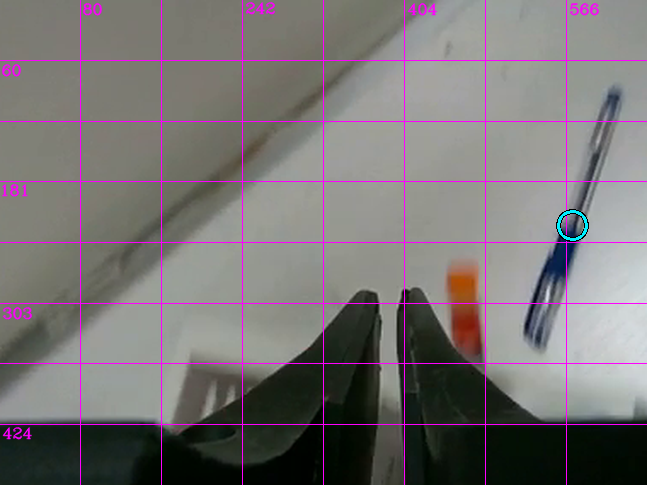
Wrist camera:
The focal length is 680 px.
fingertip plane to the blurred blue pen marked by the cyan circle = 0.148 m.
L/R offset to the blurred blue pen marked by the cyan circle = Right by 0.092 m.
